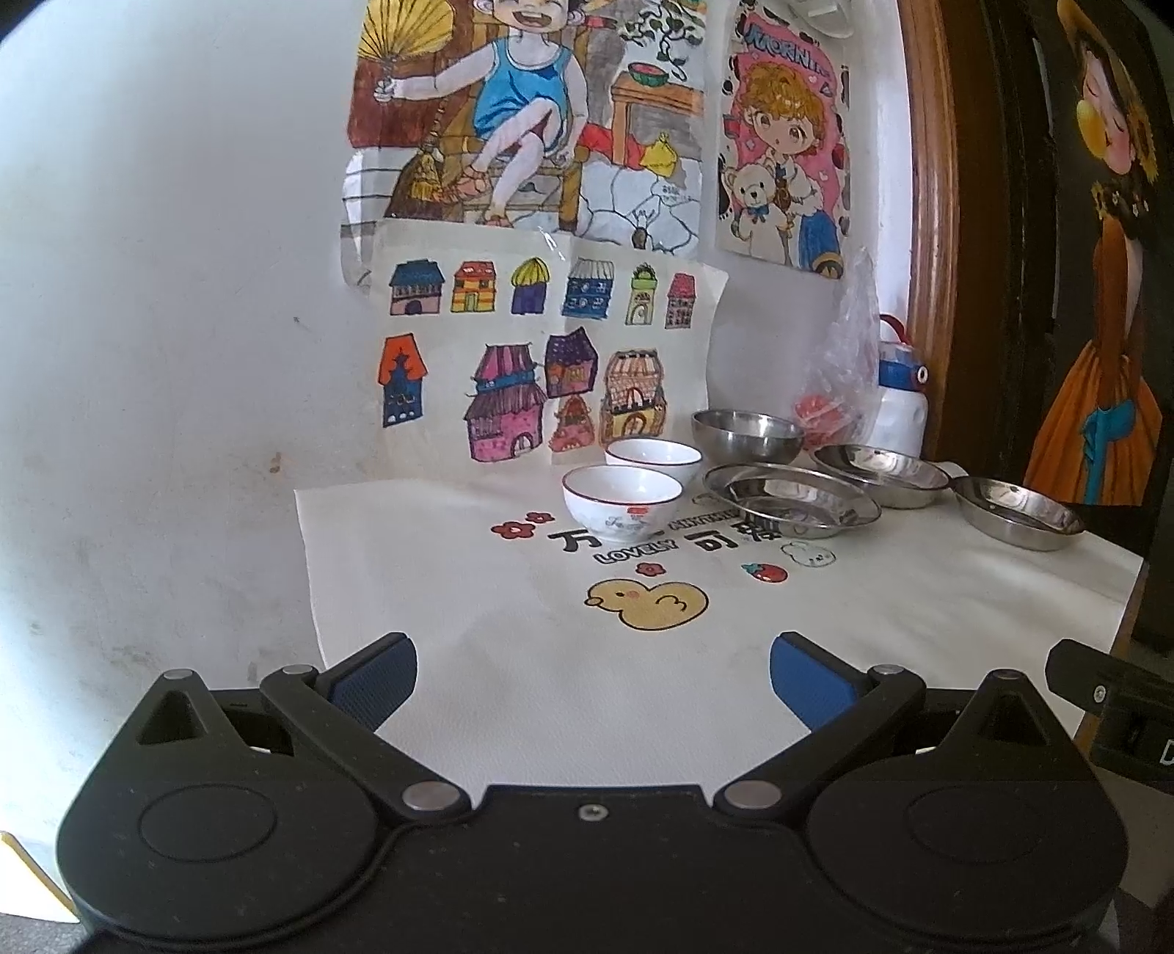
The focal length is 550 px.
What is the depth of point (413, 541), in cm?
37.2
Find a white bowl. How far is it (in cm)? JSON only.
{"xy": [621, 505], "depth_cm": 36.5}
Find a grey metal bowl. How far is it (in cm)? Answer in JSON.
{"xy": [792, 501], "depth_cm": 47.6}
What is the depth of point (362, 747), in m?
0.067
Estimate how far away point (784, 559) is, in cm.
38.3
